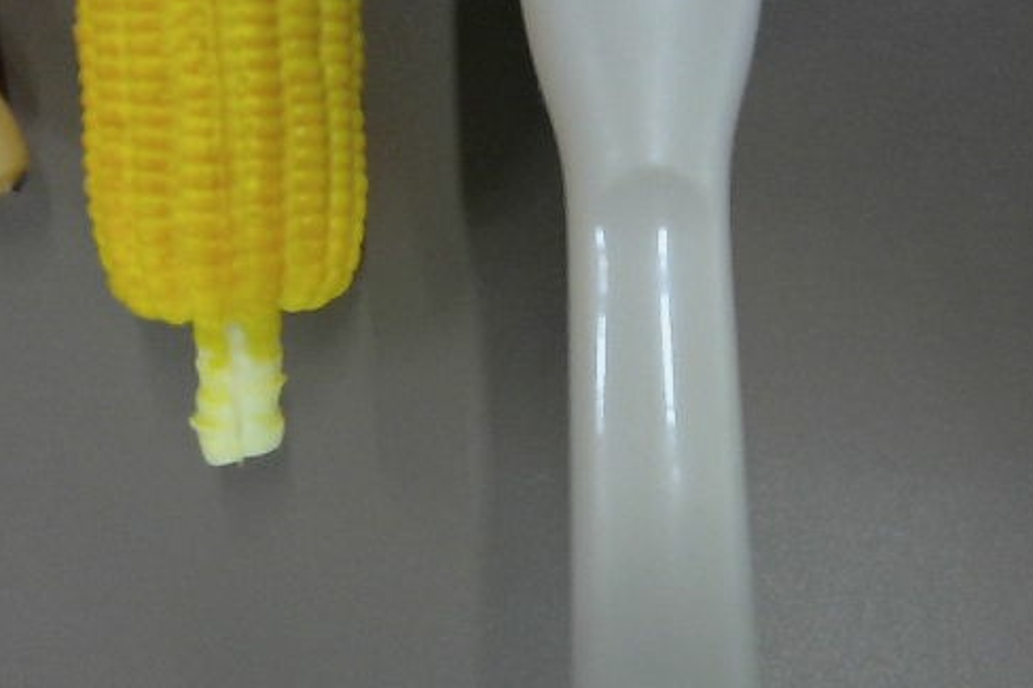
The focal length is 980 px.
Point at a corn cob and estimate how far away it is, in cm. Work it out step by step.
Position in the image: (221, 53)
Endpoints: (83, 112), (358, 104)
Span in pixels = √((358 - 83)² + (112 - 104)²) = 275 px
Actual span ≈ 4.8 cm
Distance from the camera = focal length × actual span / span in pixels = 980 × 4.8 / 275 = 17.1 cm
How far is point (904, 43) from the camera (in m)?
0.209
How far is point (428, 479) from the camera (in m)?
0.233
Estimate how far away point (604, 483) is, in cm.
13.4
